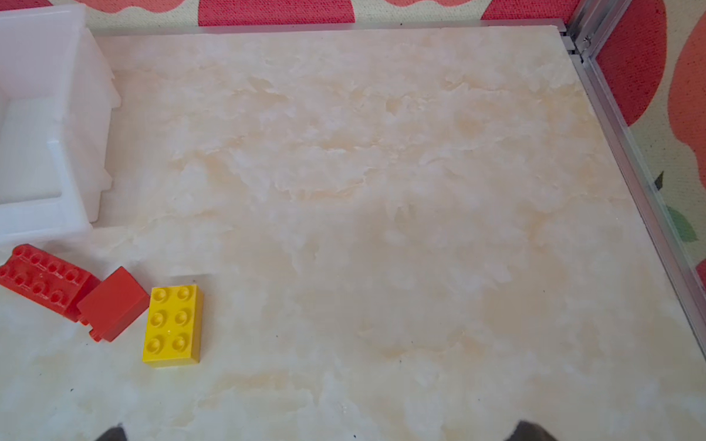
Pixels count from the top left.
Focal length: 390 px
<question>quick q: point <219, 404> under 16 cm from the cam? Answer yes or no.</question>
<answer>No</answer>
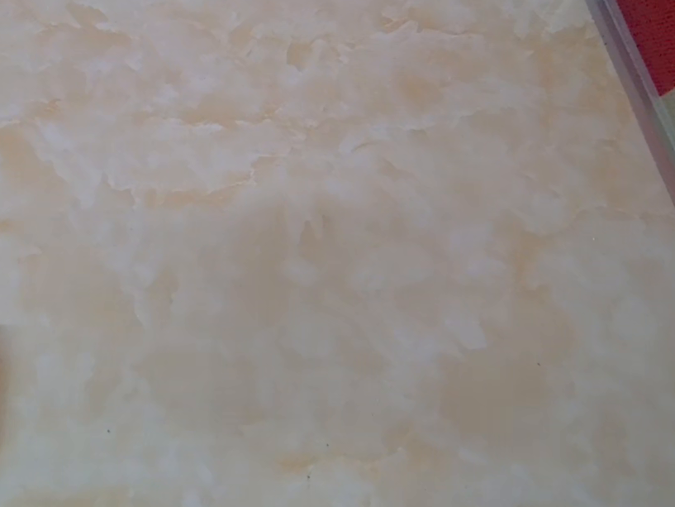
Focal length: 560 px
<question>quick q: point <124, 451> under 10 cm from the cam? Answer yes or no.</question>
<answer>No</answer>
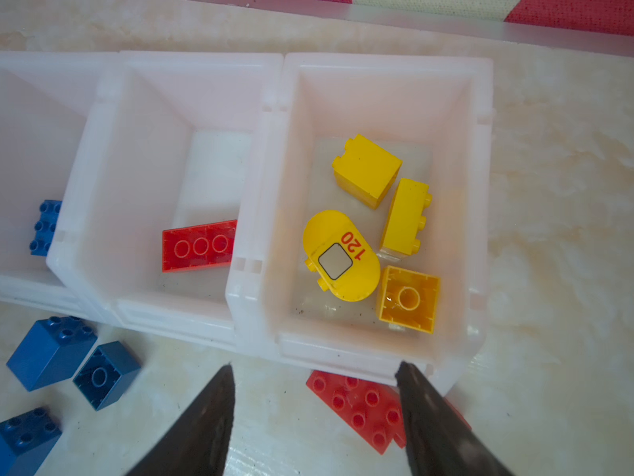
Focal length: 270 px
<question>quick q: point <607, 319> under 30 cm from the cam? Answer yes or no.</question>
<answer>Yes</answer>
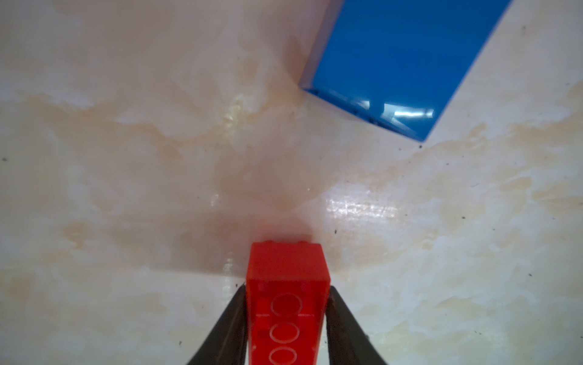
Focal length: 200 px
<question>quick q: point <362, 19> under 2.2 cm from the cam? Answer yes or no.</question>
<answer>No</answer>
